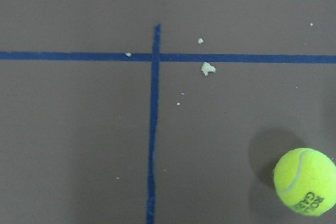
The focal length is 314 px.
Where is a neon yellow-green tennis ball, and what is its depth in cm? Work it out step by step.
Position in the image: (308, 182)
Edges: (284, 204), (330, 159)
Size in the image = sqrt((330 - 284)^2 + (204 - 159)^2) = 64 px
Real size: about 6.7 cm
Distance = focal length * real size / size in the image = 314 * 6.7 / 64 = 32.9 cm
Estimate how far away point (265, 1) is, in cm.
37.4
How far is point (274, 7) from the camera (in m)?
0.375
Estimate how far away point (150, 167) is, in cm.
36.2
